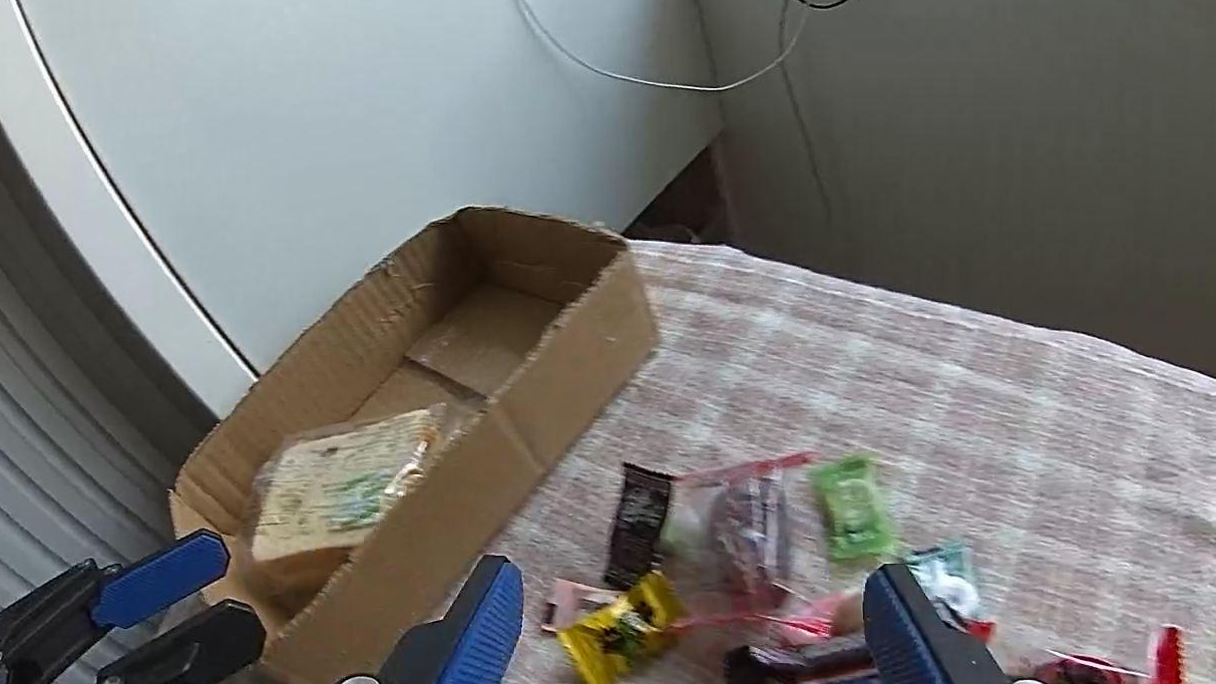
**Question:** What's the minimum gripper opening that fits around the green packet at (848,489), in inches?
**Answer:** 1.0

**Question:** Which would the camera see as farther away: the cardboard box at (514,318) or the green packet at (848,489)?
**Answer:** cardboard box

